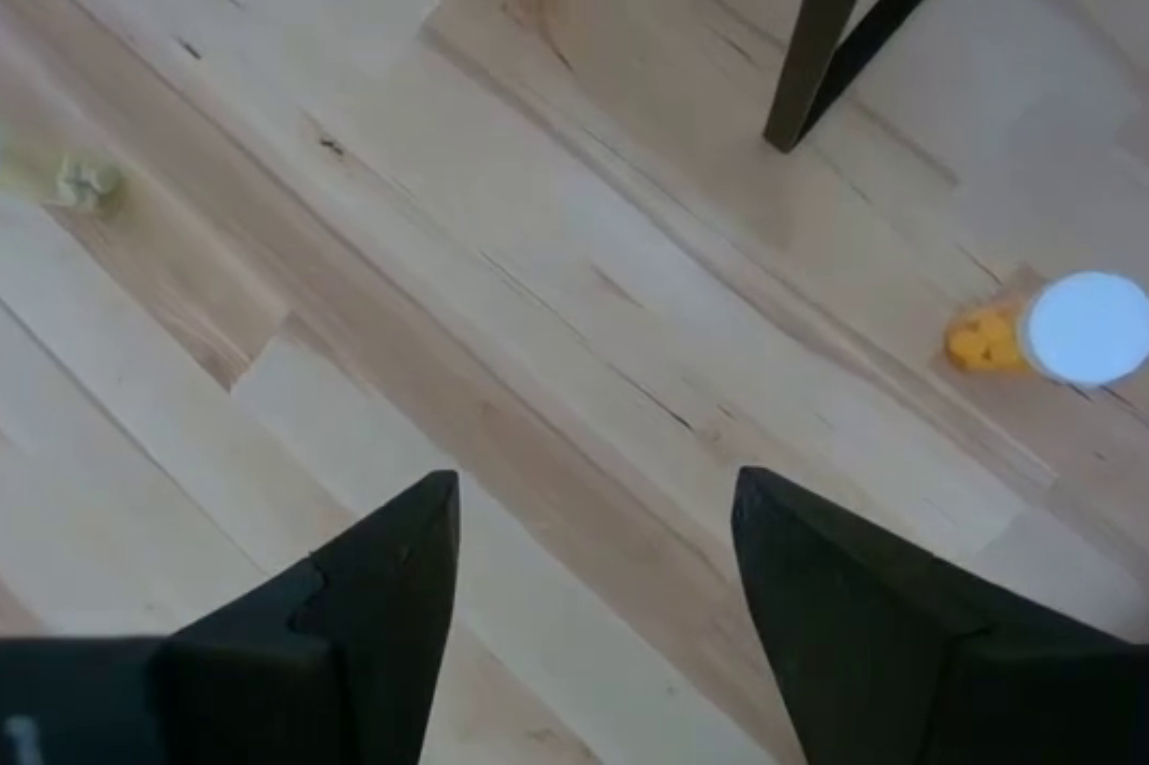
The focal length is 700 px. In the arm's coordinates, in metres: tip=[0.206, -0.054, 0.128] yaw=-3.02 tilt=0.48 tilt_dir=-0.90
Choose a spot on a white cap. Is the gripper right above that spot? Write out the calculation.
White cap: pixel (1091, 315)
Going straight down, the gripper lands at: (665, 450)
Error right in the image ≈ 0.102 m
Error up in the image ≈ 0.037 m
Image right, in the arm's axes = (cos(yaw), sin(yaw)) = (cos(-3.02), sin(-3.02)) = (-0.993, -0.121)
Image up, in the arm's axes = (-sin(yaw), cos(yaw)) = (0.121, -0.993)
Move = error right × image right + error up × image up = 0.102 × (-0.993, -0.121) + 0.037 × (0.121, -0.993) = (-0.097, -0.049) m
New position = tip + move = (0.206, -0.054) + (-0.097, -0.049) = (0.109, -0.103) m
Distance to move = √((-0.097)² + (-0.049)²) = 0.109 m
Lined up (within 0.02 m)? 0.109 ≥ 0.02, so no
